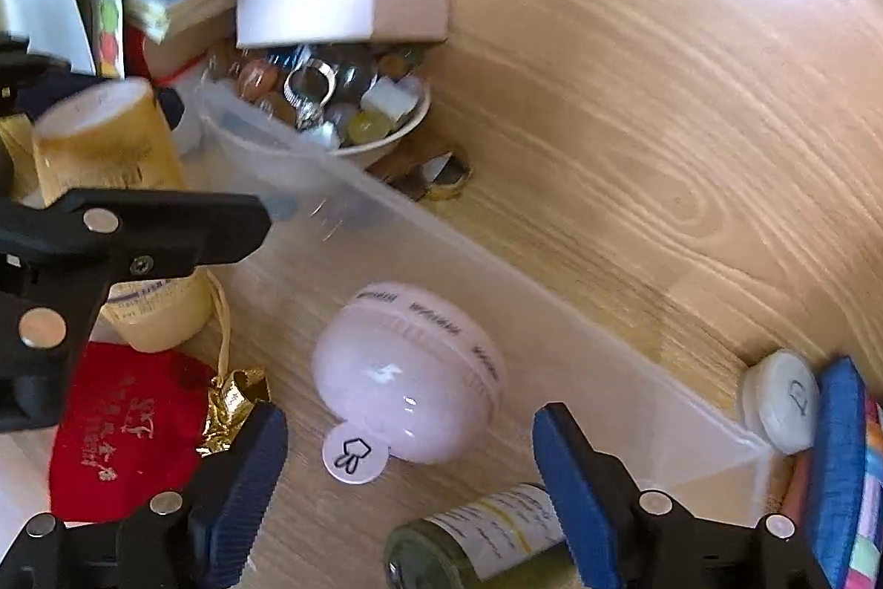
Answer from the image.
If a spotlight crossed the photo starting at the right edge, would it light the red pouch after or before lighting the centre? After.
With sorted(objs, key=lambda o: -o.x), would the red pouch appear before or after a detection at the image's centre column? After.
